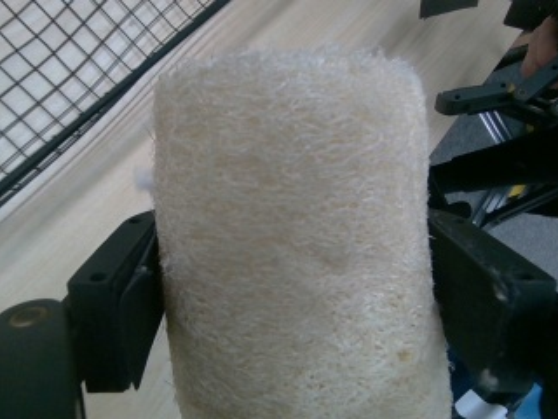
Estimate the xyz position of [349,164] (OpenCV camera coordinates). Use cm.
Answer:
(1.2, -0.8, 6.7)

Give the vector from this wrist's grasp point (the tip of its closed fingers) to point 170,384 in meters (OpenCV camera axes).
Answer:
(-0.075, 0.109, 0.133)

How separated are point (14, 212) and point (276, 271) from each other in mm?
195

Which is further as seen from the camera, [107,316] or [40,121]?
[40,121]

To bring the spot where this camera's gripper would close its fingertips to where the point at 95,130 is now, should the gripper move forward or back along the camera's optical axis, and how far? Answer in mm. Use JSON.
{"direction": "forward", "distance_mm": 102}

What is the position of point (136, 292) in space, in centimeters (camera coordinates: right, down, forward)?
(-2.8, 1.6, 7.2)

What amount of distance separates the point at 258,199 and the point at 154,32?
8.22 inches

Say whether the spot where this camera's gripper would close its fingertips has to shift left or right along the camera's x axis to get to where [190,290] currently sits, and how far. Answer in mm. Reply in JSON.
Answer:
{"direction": "left", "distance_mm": 20}

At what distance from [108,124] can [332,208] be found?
19.5 centimetres

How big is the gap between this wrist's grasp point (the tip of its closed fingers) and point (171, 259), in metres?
0.046

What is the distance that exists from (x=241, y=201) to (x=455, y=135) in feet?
5.293

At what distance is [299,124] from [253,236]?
0.021 metres

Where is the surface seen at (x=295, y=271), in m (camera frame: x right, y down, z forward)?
(0.003, 0.011, 0.068)

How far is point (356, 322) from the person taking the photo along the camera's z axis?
0.070 meters

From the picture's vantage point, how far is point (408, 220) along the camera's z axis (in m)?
0.073

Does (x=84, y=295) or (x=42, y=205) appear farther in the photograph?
(x=42, y=205)

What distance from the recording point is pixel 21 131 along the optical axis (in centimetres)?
19.8

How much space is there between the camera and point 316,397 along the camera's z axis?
0.229 ft

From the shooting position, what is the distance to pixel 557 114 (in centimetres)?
23.8

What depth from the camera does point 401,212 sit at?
0.072 m

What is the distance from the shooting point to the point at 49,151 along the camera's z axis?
0.205 meters

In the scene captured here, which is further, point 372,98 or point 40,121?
point 40,121

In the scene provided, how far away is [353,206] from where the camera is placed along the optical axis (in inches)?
2.68

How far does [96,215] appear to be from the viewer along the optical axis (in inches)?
8.63

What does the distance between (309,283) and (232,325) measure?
16 millimetres
